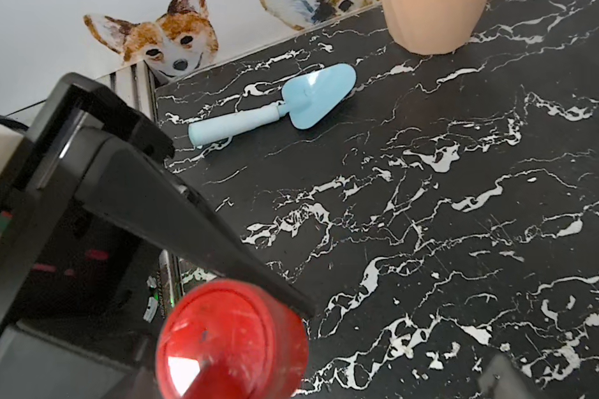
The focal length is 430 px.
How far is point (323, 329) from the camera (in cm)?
37.9
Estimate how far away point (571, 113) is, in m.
0.445
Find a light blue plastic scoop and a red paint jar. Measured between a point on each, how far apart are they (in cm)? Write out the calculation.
Light blue plastic scoop: pixel (314, 92), depth: about 49.4 cm
Red paint jar: pixel (233, 340), depth: about 10.3 cm
Offset across the image: about 10.2 cm
Depth offset = 49.4 - 10.3 = 39.1 cm
Total distance = sqrt(offset across the image^2 + depth offset^2) = sqrt(10.2^2 + 39.1^2) = 40.4 cm
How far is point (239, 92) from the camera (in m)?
0.532
